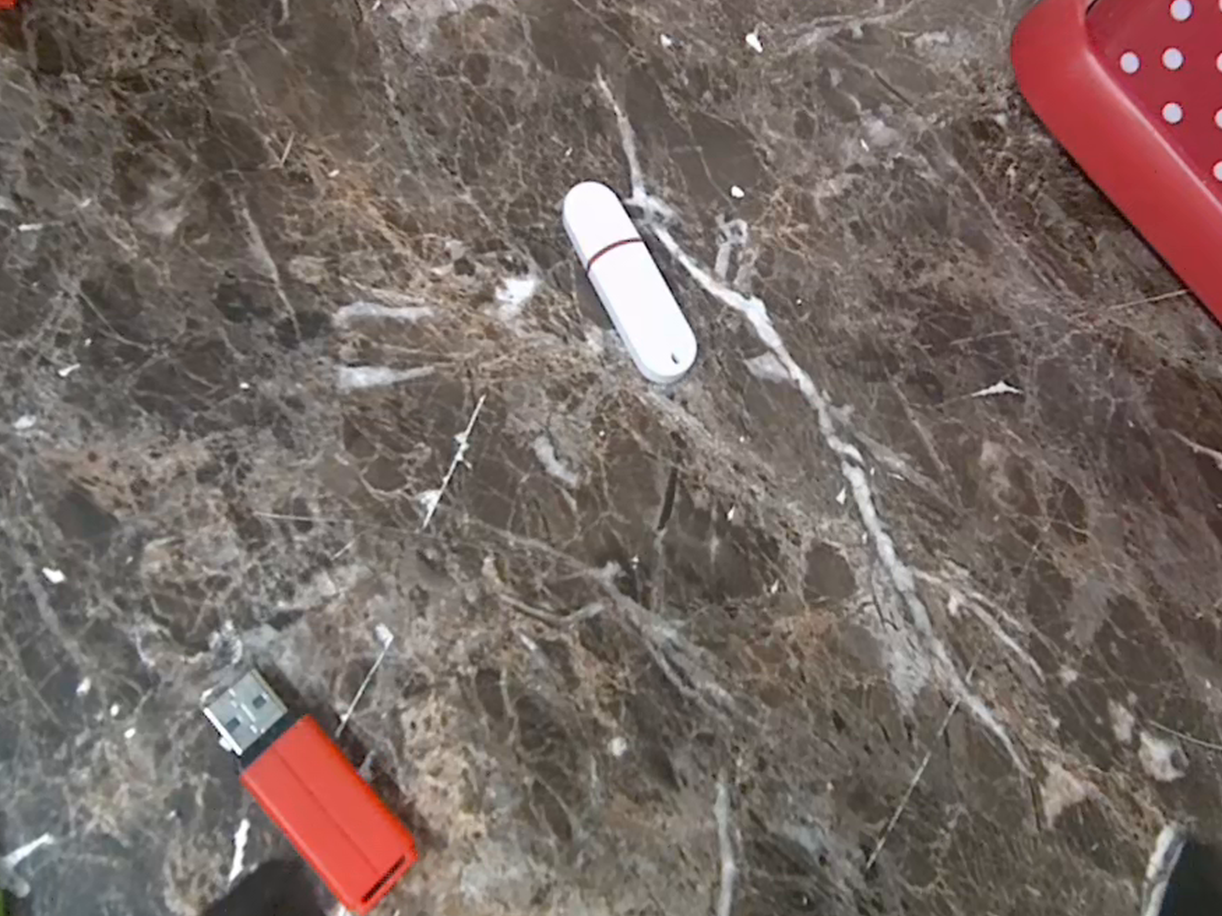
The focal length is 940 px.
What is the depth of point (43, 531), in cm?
20.9
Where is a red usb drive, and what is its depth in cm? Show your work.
Position in the image: (300, 779)
Opposite edges: (223, 689), (391, 887)
Size in pixels = sqrt((391 - 223)^2 + (887 - 689)^2) = 260 px
True size: about 5.4 cm
Depth = focal length * true size / size in pixels = 940 * 5.4 / 260 = 19.5 cm
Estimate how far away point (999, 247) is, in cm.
32.2
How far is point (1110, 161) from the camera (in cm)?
31.8
